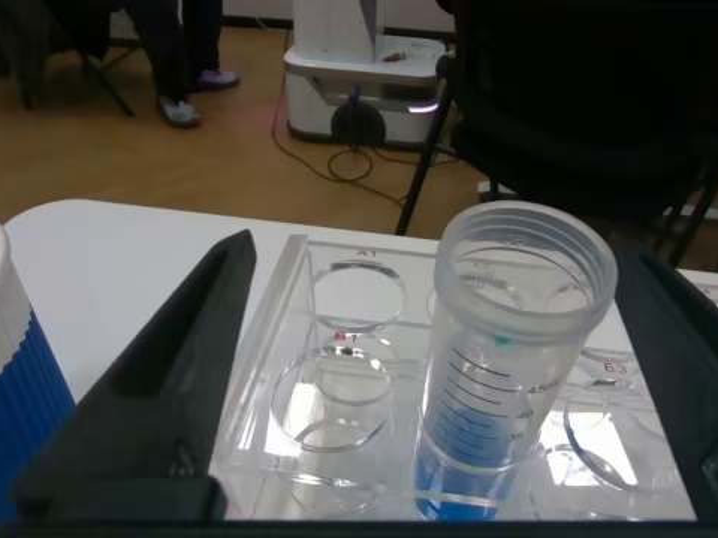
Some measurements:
what is distance of the spot at pixel 582,232 to the camera
approximately 8.2 cm
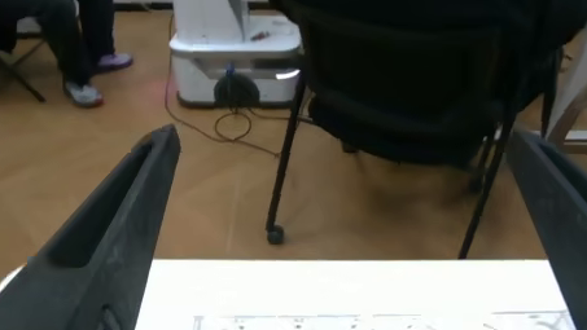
what is distance of the spot at pixel 23,243 to the camera
approximately 132.0 cm
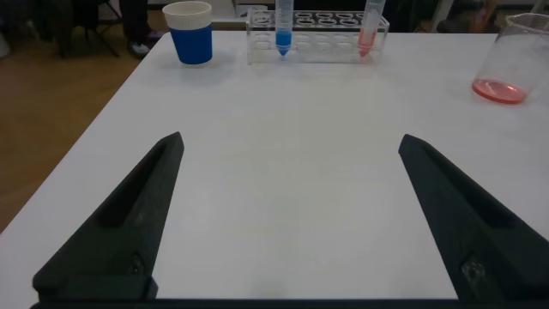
what is distance of the spot at pixel 200,75 to the camera
approximately 46.6 cm
